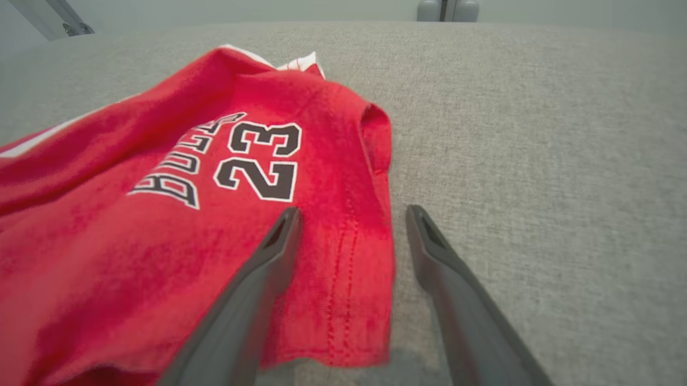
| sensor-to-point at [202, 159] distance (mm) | 109 |
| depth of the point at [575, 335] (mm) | 77 |
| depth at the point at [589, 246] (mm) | 90 |
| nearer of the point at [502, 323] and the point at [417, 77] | point at [502, 323] |
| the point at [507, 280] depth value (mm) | 88 |
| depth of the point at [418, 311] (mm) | 87 |
